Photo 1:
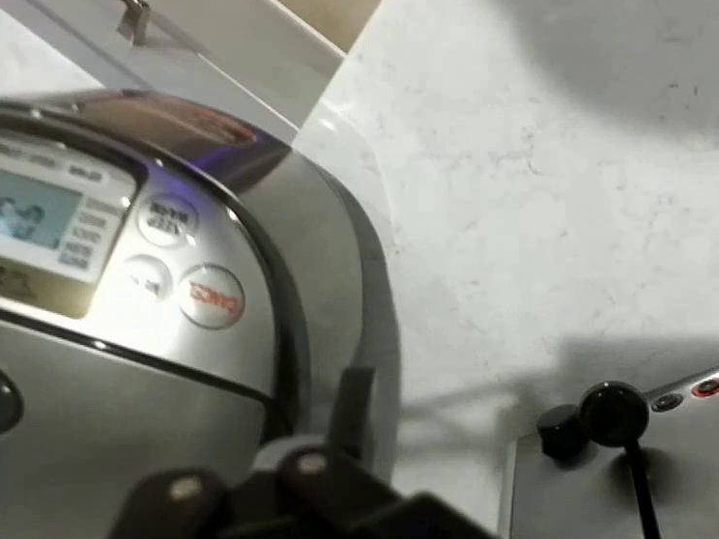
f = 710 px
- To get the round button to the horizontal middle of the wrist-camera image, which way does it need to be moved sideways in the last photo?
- right
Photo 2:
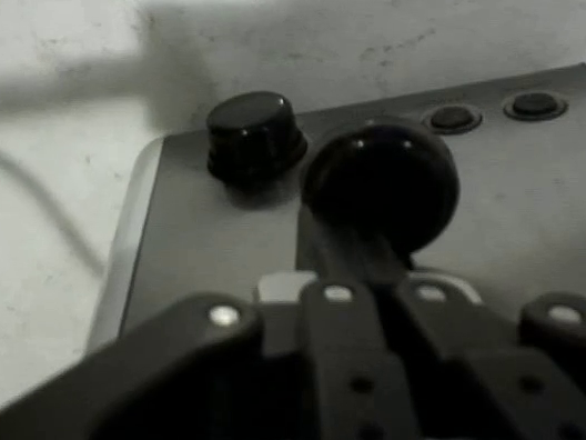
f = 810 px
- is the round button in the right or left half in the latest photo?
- right
